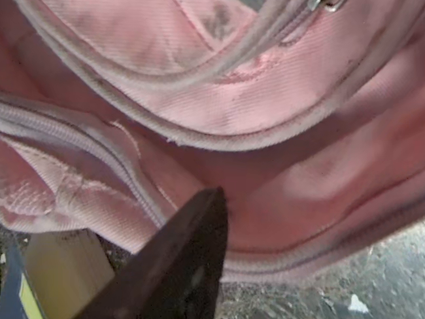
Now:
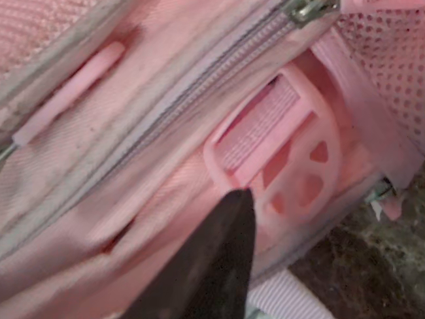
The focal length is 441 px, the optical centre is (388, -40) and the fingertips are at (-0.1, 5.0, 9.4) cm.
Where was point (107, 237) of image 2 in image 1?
out of view
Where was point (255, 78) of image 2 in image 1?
out of view
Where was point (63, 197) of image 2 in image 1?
[417, 7]
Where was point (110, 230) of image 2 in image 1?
out of view
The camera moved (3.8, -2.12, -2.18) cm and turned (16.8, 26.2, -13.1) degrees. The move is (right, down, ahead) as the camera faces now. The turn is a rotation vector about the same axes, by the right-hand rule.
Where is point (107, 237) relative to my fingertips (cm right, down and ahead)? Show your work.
Match in image 1: out of view, so can't triangulate
Depth ≈ 11.2 cm
Right of the camera ≈ -7.2 cm
Down from the camera ≈ 6.6 cm
From the fingertips = (right, down, depth) − fingertips = (-7.2, 6.6, 11.2) − (-0.1, 5.0, 9.4) = (-7.1, 1.6, 1.8) cm
Between the fingers? no
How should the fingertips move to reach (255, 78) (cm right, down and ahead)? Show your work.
Match in image 1: out of view, so can't triangulate
Depth ≈ 11.5 cm
Right of the camera ≈ -3.4 cm
Down from the camera ≈ 2.9 cm
From the fingertips = (right, down, depth) − fingertips = (-3.4, 2.9, 11.5) − (-0.1, 5.0, 9.4) = (-3.3, -2.1, 2.1) cm
Between the fingers? no
